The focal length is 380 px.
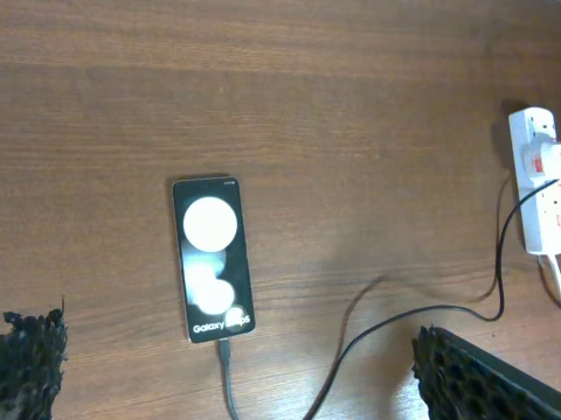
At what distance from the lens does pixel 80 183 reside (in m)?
0.352

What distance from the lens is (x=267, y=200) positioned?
42.5 cm

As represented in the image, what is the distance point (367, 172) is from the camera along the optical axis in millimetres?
480

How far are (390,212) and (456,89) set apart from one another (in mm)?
214

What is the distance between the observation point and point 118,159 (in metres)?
0.368

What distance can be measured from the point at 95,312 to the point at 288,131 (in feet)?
0.924

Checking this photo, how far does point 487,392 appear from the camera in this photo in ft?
0.248

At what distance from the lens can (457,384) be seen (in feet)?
0.277

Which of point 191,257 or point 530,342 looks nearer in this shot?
point 191,257

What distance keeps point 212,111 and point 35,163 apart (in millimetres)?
184

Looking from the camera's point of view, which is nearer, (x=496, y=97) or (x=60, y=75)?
(x=60, y=75)

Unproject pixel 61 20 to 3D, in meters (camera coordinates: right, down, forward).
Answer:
(-0.220, -0.191, 0.360)

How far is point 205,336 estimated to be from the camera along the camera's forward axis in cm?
37.8

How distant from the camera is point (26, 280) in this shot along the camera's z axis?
1.069ft

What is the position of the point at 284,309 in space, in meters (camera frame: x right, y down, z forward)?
(0.004, 0.110, 0.419)

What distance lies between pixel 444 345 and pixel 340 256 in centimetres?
36.6

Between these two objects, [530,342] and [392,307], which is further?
[530,342]
